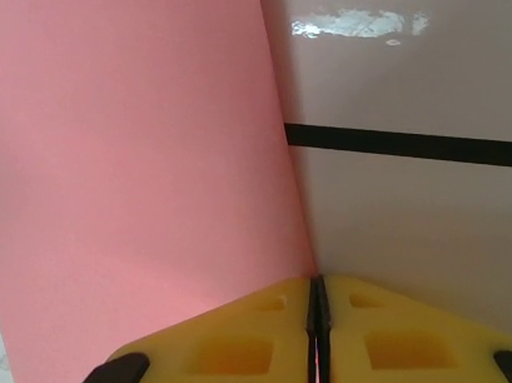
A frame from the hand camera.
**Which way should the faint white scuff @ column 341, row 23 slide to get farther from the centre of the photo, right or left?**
right

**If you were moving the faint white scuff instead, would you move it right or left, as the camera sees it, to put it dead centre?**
left

